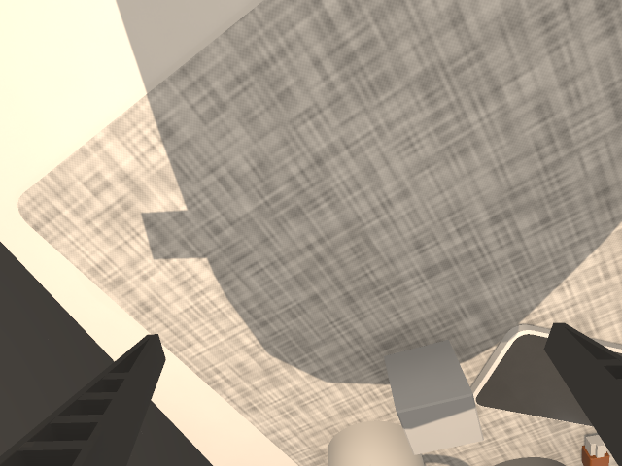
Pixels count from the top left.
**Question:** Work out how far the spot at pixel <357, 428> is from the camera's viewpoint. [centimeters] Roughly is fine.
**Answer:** Maybe 29 cm.

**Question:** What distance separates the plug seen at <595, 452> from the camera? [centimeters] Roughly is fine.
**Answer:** That's 29 cm.

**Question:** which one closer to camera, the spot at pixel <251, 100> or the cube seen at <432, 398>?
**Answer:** The spot at pixel <251, 100> is in front.

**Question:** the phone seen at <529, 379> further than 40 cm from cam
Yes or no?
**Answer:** no

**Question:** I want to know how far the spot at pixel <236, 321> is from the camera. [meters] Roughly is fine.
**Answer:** It's 0.25 m away.

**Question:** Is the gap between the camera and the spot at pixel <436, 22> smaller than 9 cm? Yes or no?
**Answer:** no

